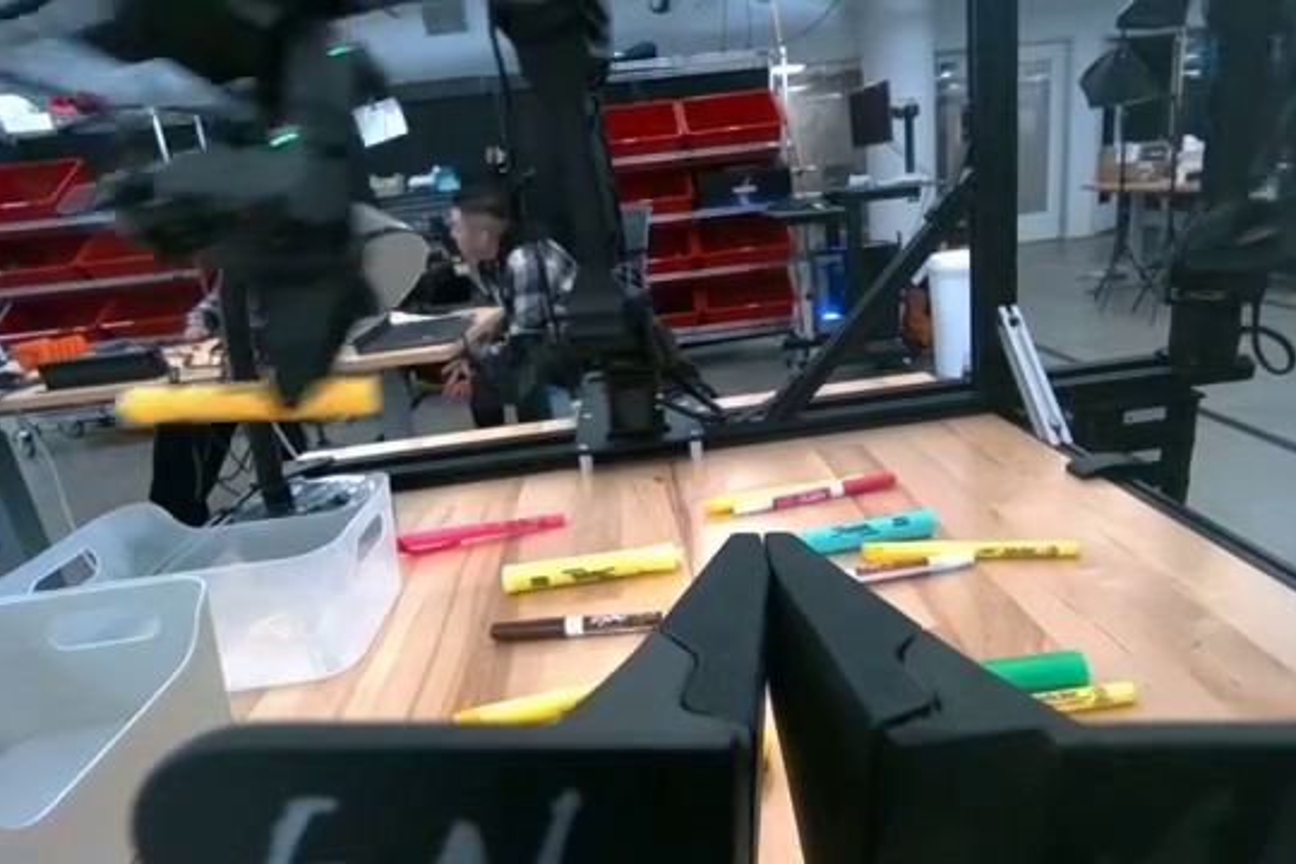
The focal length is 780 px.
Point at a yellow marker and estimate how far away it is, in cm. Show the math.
Position in the image: (565, 572)
Endpoints: (502, 580), (680, 556)
Size in the image = sqrt((680 - 502)^2 + (580 - 556)^2) = 180 px
Physical size: about 12.2 cm
Distance = focal length * physical size / size in the image = 780 * 12.2 / 180 = 52.9 cm
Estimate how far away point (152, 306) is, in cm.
398.2
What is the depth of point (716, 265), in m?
4.43
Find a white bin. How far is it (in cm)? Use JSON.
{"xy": [75, 673], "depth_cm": 42.0}
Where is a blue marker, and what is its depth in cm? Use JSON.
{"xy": [908, 526], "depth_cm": 53.6}
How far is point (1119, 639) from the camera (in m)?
0.41
